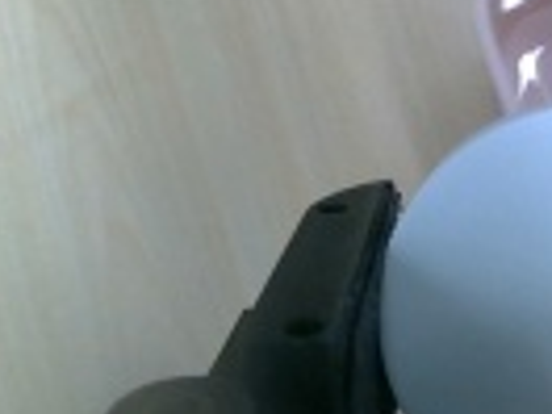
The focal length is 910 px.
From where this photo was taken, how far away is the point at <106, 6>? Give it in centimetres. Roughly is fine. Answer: The depth is 34 centimetres.
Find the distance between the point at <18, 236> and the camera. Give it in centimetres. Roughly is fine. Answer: That's 35 centimetres.
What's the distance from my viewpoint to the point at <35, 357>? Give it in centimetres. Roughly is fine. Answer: Roughly 35 centimetres.
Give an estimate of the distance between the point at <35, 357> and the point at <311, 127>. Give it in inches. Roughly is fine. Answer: My estimate is 5 inches.
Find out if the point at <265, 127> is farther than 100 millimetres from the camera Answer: yes
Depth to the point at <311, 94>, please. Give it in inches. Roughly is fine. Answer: 13 inches or so.
